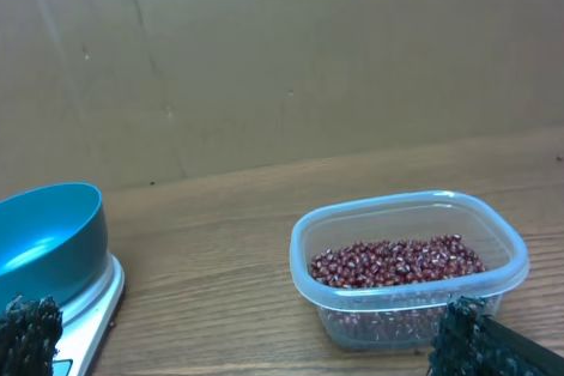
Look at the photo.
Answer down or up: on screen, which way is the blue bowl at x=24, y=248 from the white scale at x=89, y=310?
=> up
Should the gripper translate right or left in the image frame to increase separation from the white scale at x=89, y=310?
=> right
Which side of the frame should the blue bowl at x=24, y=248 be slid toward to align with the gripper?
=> right
